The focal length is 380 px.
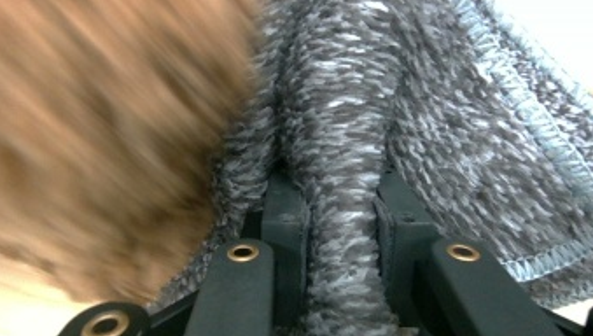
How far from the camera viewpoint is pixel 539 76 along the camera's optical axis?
9.4 centimetres

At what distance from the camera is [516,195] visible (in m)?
0.09

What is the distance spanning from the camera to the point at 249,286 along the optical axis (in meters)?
0.06

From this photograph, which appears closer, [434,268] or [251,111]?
[434,268]

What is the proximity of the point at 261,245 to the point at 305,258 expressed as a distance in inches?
0.49

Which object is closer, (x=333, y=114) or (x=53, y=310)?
(x=333, y=114)

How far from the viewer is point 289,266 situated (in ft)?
0.25

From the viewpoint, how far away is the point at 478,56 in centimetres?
9.3

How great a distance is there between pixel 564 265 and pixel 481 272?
0.04m

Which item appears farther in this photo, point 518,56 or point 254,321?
point 518,56

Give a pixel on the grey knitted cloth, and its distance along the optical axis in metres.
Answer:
(452, 90), 0.095 metres

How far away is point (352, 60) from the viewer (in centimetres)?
8.6

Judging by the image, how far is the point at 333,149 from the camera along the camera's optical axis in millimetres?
84

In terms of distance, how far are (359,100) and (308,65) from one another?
1.4 centimetres

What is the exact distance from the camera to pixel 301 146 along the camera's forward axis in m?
0.09

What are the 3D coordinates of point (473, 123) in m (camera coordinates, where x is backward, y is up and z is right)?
(-0.095, 0.011, 0.044)

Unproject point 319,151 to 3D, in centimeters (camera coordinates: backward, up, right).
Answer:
(-8.5, 0.4, 0.5)
